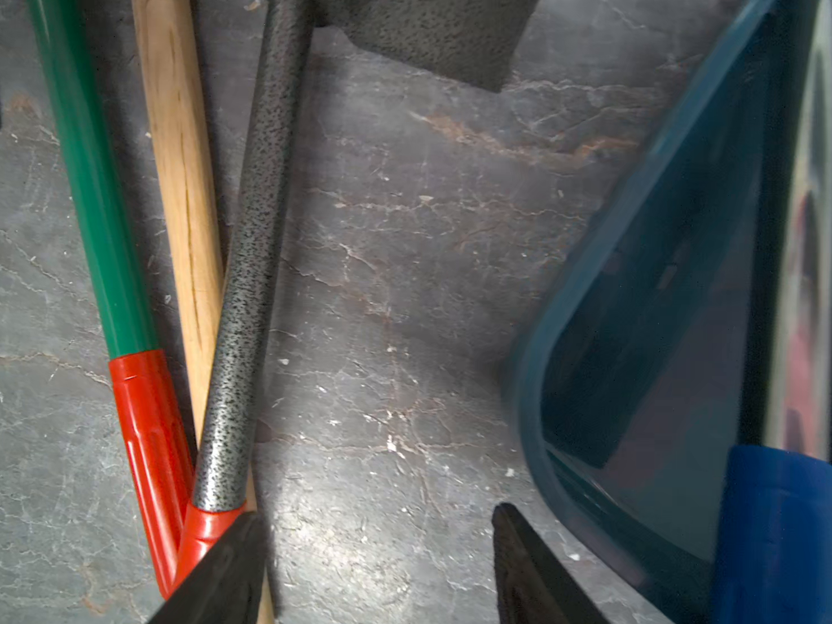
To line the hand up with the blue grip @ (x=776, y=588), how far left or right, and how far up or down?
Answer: right by 118 mm, down by 26 mm
